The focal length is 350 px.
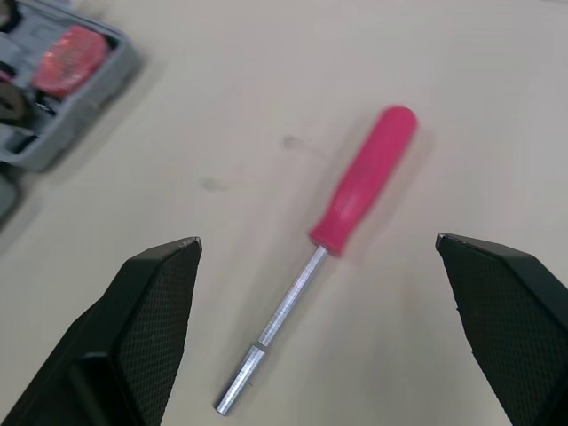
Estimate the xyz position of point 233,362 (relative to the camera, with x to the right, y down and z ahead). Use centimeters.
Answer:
(-2.5, 7.2, 17.1)

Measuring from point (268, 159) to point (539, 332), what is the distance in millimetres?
176

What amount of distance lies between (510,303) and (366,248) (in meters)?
0.11

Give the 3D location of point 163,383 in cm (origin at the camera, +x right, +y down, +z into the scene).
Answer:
(-2.5, 3.5, 7.2)

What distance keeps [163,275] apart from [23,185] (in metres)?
0.24

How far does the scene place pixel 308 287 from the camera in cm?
17.8

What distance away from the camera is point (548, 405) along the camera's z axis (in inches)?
2.41

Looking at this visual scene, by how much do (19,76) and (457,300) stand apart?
334 millimetres

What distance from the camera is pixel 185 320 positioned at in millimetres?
88

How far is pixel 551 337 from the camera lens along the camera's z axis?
0.06 m

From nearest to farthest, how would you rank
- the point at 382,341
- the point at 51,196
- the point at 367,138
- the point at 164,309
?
the point at 164,309, the point at 382,341, the point at 367,138, the point at 51,196

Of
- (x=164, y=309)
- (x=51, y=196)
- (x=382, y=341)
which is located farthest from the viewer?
(x=51, y=196)

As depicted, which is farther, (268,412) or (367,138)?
(367,138)

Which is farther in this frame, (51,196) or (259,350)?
(51,196)

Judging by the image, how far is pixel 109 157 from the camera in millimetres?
248

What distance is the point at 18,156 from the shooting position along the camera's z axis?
23.5cm

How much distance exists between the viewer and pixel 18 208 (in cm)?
24.1

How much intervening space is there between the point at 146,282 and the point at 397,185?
0.16 meters

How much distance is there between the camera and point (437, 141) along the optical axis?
200mm

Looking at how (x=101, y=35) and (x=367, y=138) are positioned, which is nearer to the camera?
(x=367, y=138)

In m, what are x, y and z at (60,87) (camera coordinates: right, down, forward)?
(-0.157, -0.090, 0.244)

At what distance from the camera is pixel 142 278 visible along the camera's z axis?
0.224 ft

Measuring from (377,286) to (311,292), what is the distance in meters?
0.03
